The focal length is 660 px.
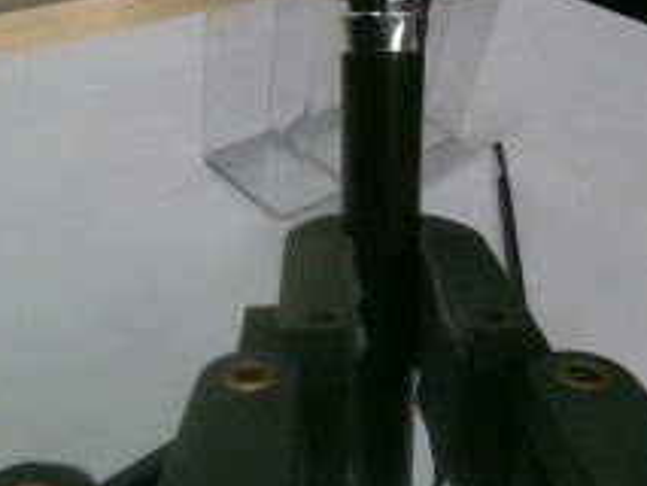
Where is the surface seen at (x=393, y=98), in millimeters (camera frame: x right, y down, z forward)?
(8, -17, 80)

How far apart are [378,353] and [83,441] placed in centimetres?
13.0

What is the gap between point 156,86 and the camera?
1.129 ft

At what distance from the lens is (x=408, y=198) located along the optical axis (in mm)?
84

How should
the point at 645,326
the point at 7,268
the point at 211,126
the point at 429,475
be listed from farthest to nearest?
the point at 211,126
the point at 645,326
the point at 7,268
the point at 429,475

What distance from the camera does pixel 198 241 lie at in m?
0.258

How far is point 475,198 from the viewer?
0.307 metres

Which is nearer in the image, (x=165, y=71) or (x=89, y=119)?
(x=89, y=119)

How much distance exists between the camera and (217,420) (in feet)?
0.202

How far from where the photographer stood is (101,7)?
18.32 inches

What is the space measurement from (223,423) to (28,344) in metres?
0.173

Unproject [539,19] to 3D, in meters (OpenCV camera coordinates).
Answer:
(0.164, -0.170, 0.498)

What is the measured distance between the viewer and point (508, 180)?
12.44 inches

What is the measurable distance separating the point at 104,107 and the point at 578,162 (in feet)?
0.798

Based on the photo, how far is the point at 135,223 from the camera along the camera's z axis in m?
0.261

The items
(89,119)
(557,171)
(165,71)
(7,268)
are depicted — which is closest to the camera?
(7,268)

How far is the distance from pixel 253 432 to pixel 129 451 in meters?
0.143

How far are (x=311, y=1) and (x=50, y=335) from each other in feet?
0.457

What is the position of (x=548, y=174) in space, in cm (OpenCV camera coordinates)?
(11.2, -3.4, 33.0)

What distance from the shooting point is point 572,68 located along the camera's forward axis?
1.433ft

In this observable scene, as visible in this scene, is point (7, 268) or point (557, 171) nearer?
point (7, 268)

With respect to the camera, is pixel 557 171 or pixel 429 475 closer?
pixel 429 475

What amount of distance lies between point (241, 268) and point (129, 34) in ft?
0.684
